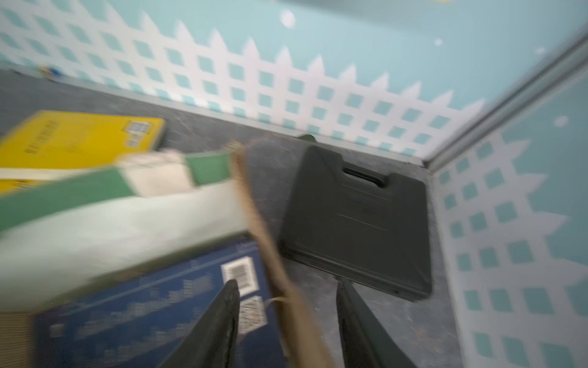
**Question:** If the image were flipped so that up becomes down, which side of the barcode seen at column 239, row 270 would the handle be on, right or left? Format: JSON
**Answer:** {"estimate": "right"}

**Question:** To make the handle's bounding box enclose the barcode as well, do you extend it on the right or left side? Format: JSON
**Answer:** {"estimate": "left"}

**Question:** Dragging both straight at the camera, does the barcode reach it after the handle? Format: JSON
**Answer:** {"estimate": "no"}

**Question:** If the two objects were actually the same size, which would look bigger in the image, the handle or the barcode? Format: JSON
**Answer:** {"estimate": "the barcode"}

